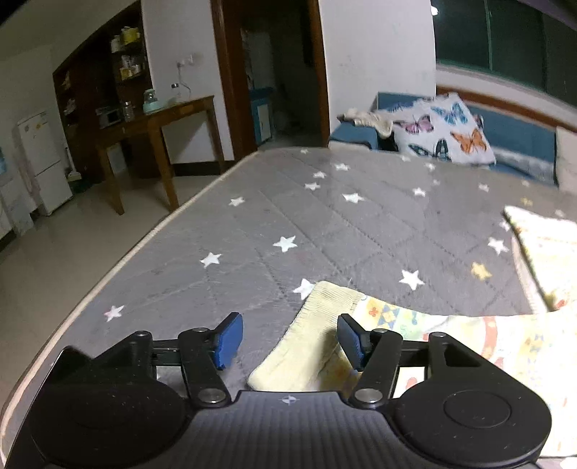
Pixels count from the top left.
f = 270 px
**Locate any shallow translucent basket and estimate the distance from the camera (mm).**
Not visible.

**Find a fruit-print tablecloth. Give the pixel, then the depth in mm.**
Not in frame.

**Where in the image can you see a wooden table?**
x=159, y=123

